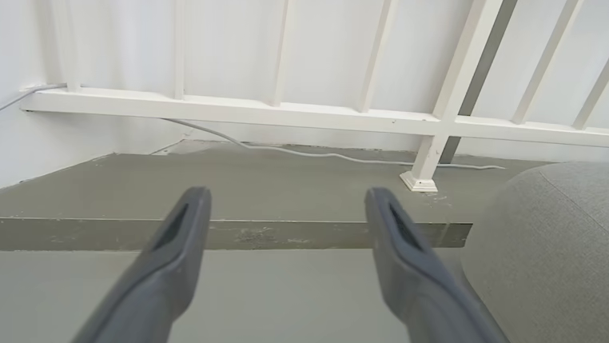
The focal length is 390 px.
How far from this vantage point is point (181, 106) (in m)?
0.730

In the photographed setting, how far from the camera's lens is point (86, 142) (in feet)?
2.624

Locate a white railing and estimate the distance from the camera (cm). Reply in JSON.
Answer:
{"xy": [243, 112], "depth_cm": 76.4}

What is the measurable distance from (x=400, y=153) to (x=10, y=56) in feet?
3.000

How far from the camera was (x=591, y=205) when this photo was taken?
522mm

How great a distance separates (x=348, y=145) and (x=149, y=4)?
0.600 m

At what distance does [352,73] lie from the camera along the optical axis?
1033 mm

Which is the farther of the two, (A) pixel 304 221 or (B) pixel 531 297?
(A) pixel 304 221

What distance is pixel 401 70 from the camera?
1059mm

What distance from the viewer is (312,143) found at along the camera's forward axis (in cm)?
106.3

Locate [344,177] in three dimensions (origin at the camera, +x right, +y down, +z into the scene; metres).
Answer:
(0.094, 0.015, 0.949)

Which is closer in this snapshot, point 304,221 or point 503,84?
point 304,221

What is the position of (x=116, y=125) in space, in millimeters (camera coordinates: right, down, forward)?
(-418, -102, 839)

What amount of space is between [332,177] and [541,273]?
0.491 meters

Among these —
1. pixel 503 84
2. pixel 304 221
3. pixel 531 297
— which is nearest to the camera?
pixel 531 297

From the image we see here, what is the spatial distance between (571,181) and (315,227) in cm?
42.5

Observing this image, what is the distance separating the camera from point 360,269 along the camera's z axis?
786mm
